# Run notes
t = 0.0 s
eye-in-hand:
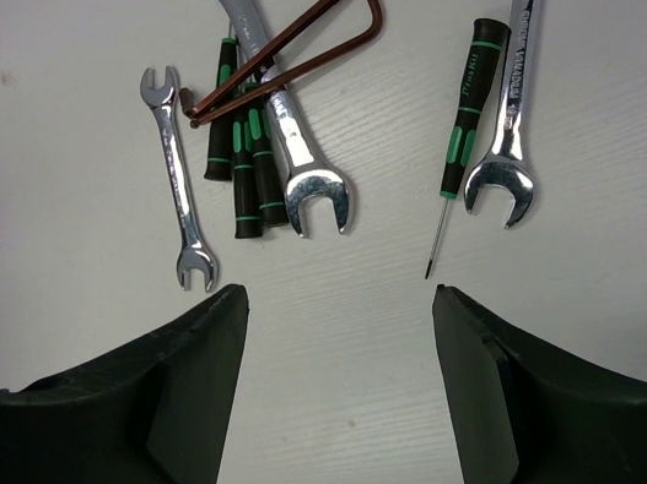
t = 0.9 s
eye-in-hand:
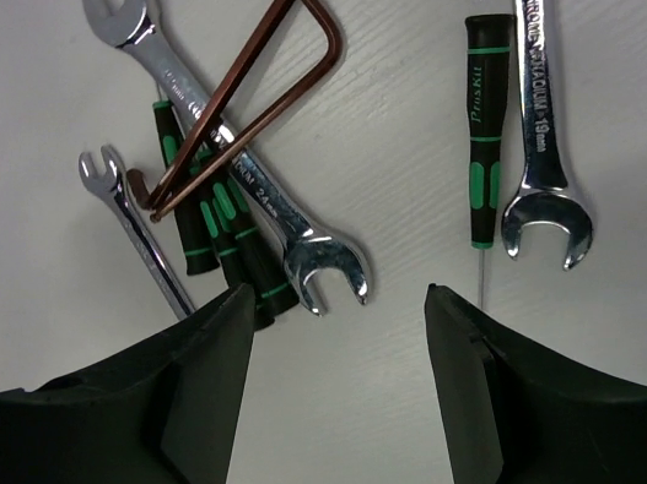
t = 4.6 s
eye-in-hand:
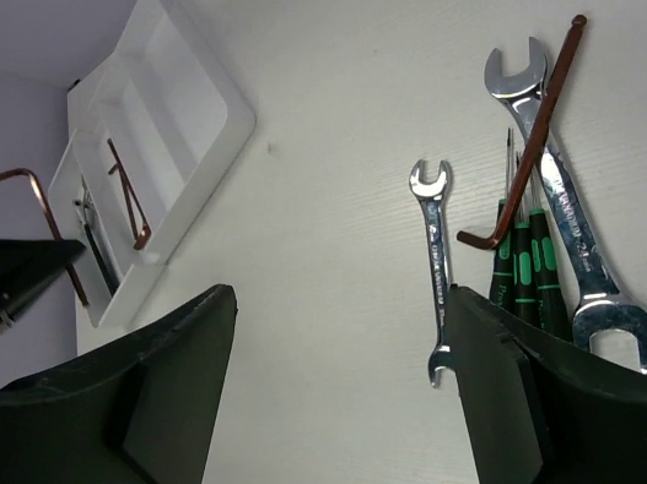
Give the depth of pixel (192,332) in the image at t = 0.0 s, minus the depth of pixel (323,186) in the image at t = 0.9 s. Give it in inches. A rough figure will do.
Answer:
-5 inches
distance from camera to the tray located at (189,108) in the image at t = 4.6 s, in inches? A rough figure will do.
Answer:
About 22 inches
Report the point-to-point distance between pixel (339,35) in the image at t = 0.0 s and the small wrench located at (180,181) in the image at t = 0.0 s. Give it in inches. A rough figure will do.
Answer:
About 6 inches
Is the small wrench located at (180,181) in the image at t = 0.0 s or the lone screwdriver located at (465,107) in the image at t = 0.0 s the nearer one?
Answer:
The lone screwdriver
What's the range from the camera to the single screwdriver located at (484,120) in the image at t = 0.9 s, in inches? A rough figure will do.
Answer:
About 8 inches
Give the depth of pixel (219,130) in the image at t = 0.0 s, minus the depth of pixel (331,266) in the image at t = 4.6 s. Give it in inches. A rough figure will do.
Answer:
-4 inches
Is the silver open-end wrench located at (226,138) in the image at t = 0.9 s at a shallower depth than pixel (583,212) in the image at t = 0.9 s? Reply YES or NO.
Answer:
NO
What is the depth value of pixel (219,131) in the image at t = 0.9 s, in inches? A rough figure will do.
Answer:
About 10 inches
